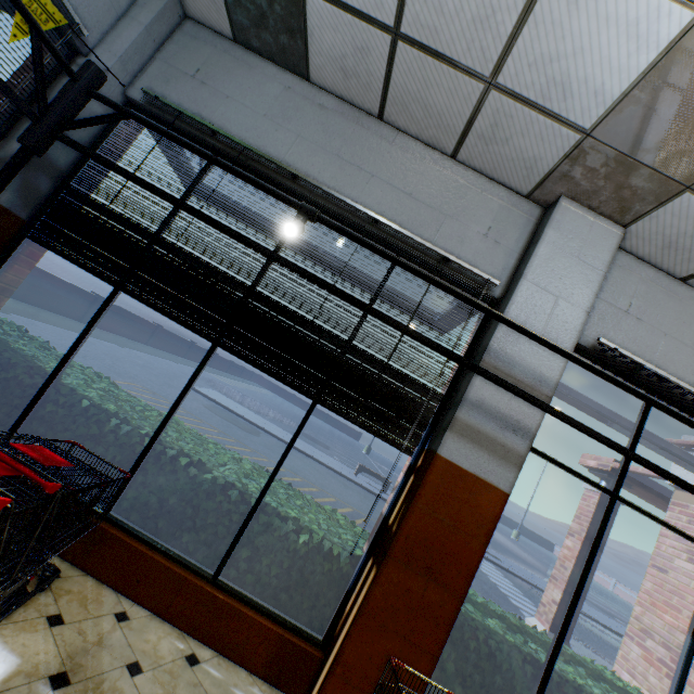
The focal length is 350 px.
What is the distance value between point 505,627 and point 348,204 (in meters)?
4.50

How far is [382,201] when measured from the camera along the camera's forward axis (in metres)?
3.55

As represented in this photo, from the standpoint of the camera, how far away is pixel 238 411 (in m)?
15.7

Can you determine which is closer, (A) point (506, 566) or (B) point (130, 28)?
(B) point (130, 28)

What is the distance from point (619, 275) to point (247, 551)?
4511 mm

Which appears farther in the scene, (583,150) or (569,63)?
(583,150)

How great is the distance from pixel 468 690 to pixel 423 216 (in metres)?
4.37

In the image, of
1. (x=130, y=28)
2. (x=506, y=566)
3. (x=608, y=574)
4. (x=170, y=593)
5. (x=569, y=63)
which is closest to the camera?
(x=569, y=63)

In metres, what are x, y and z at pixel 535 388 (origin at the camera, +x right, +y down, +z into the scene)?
(1.65, 0.37, 3.05)

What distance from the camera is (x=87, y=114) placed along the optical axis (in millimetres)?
3373

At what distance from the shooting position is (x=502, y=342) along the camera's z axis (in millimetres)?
3102

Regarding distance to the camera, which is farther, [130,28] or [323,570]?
[130,28]

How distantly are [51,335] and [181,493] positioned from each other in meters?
10.7

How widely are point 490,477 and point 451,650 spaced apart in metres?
1.62

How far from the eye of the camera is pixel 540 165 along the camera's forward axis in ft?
10.6

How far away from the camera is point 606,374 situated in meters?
2.54

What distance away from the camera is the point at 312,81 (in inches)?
146

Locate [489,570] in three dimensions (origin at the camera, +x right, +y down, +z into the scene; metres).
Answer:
(5.30, 8.32, 12.89)

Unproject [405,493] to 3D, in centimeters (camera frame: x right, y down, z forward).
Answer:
(52, 131, 308)

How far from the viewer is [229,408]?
1524cm

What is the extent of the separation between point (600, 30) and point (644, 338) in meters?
2.67

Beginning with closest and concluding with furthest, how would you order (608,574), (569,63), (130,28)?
(569,63) → (130,28) → (608,574)

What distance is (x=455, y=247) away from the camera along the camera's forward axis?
3.51 m
